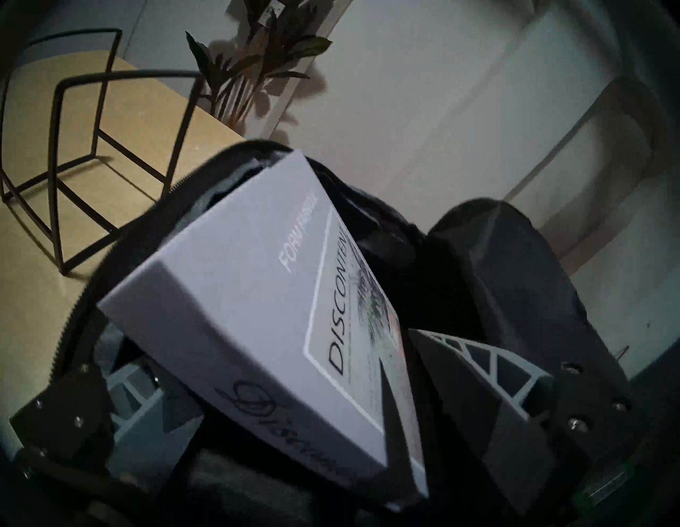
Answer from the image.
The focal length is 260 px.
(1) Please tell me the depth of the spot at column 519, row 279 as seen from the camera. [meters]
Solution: The depth is 0.191 m.
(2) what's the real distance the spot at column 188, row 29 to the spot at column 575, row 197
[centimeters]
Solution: My estimate is 262.4 cm.
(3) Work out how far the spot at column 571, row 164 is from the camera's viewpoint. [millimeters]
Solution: 1303 mm or so.
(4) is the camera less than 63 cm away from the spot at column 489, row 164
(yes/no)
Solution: no
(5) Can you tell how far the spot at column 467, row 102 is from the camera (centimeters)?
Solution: Maybe 115.8 cm.
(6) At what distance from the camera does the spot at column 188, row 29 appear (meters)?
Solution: It's roughly 1.242 m from the lens.
